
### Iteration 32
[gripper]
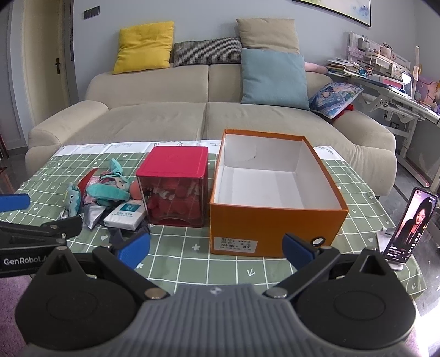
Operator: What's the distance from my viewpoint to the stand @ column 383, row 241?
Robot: Around 323 mm
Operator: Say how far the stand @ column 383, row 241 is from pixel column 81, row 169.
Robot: Around 839 mm
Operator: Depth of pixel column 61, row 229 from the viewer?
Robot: Around 123 mm

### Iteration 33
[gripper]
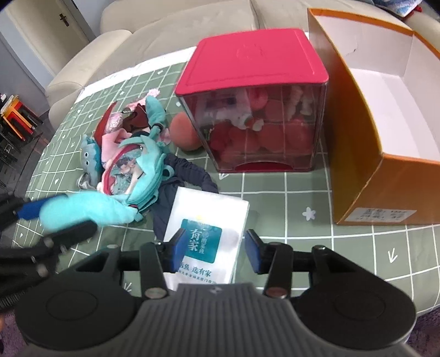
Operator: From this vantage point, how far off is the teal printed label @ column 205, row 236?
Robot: Around 166 mm
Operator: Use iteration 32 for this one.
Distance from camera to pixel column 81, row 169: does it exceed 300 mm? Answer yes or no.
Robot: Yes

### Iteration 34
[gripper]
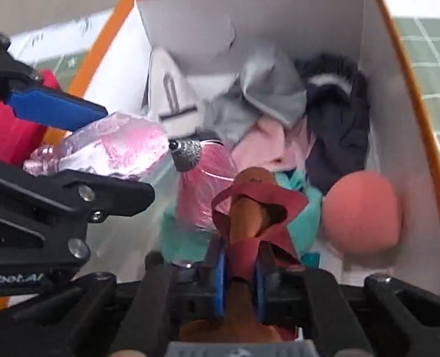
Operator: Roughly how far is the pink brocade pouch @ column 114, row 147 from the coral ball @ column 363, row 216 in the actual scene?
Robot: Around 135 mm
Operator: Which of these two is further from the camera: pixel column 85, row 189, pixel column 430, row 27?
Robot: Pixel column 430, row 27
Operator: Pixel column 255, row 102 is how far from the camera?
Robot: Around 278 mm
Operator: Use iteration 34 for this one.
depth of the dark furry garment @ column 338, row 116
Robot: Around 290 mm
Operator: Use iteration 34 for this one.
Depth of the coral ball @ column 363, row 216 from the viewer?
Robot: Around 201 mm

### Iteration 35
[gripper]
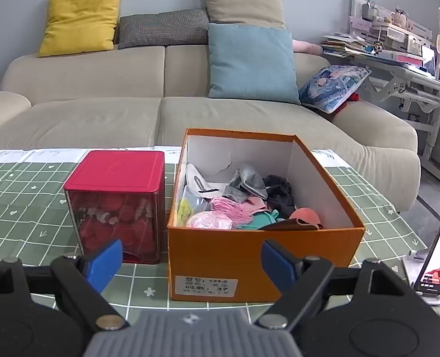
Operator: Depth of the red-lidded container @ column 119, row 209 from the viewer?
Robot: Around 302 mm
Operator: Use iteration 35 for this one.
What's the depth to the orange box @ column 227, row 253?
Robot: Around 257 mm
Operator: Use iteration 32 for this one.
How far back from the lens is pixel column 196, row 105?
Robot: Around 1081 mm
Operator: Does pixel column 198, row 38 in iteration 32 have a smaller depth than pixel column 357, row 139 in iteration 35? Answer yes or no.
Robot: No
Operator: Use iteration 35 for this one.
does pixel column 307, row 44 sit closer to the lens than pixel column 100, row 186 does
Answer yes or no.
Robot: No
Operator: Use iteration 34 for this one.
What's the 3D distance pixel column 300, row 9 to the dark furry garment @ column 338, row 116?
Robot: Around 97 mm
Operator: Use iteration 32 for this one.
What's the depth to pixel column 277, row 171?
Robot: Around 540 mm
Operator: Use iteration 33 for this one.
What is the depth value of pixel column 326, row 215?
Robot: Around 177 mm
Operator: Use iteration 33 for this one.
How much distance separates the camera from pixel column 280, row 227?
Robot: Around 186 mm
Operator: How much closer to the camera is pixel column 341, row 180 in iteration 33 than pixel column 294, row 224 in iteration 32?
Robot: 118 mm
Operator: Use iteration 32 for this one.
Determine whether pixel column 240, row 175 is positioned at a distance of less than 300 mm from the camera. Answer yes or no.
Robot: No
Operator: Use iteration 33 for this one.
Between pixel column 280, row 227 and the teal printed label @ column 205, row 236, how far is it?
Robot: Around 72 mm
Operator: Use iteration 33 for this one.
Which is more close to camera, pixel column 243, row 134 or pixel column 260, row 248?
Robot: Pixel column 260, row 248
